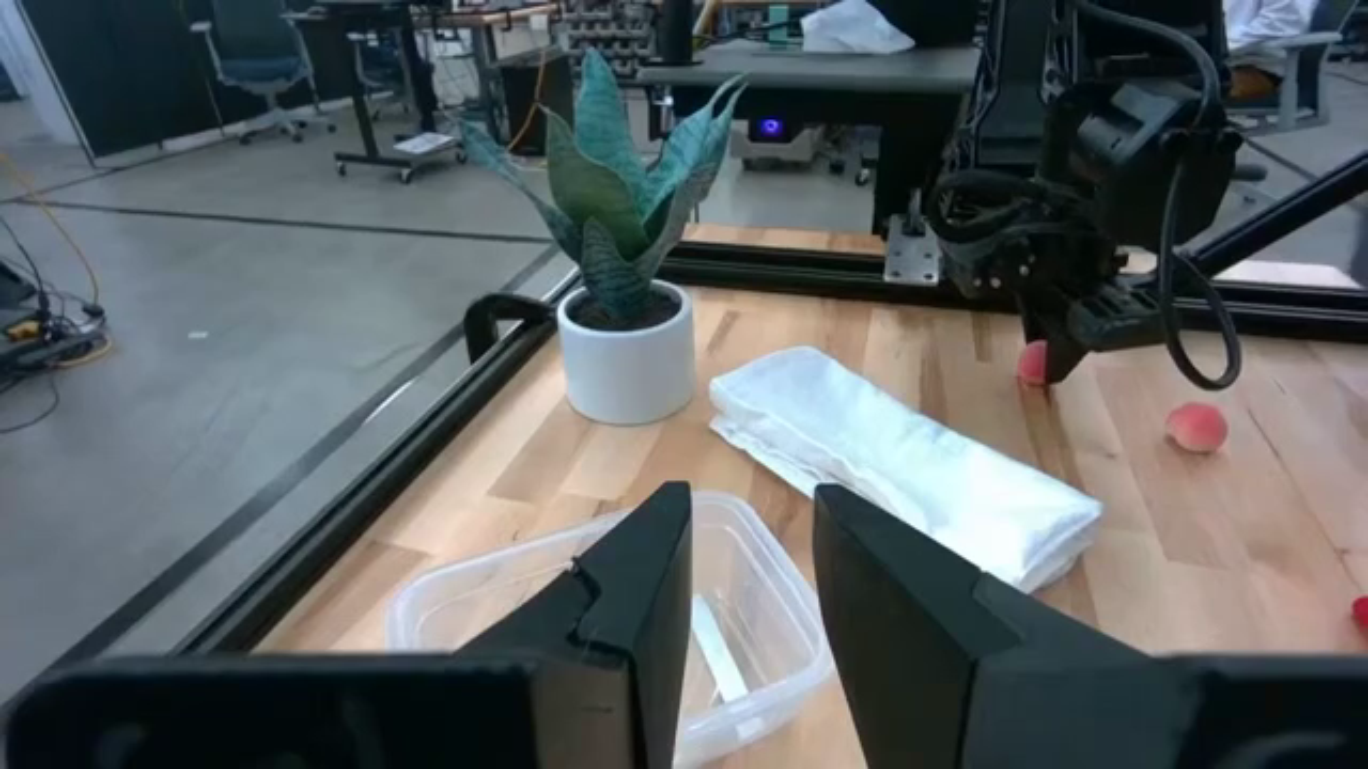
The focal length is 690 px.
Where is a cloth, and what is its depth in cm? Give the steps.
Location: (824, 428)
Opposite edges: (725, 375), (1071, 562)
Size in pixels = √((1071 - 725)² + (562 - 375)²) = 393 px
Physical size ≈ 23.2 cm
Distance = focal length · physical size / size in pixels = 690 · 23.2 / 393 = 40.7 cm
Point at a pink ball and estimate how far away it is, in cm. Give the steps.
Location: (1193, 426)
Opposite edges: (1179, 446), (1217, 408)
Size in pixels = √((1217 - 1179)² + (446 - 408)²) = 54 px
Physical size ≈ 3.3 cm
Distance = focal length · physical size / size in pixels = 690 · 3.3 / 54 = 42.2 cm
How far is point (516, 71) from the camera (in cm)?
415.5
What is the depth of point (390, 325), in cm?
254.5
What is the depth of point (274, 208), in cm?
375.2
